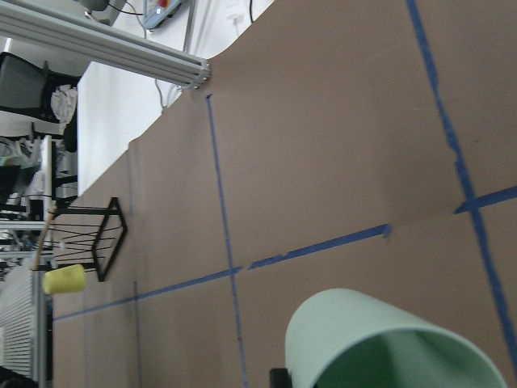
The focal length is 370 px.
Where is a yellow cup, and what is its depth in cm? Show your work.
Position in the image: (67, 279)
Edges: (63, 268), (65, 293)
Size in the image = √((65 − 63)² + (293 − 268)²) = 25 px
Real size ≈ 6.5 cm
Depth = focal length × real size / size in the image = 370 × 6.5 / 25 = 96.2 cm
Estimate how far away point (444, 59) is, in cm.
39.0
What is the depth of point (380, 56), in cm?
44.9
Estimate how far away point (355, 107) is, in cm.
47.1
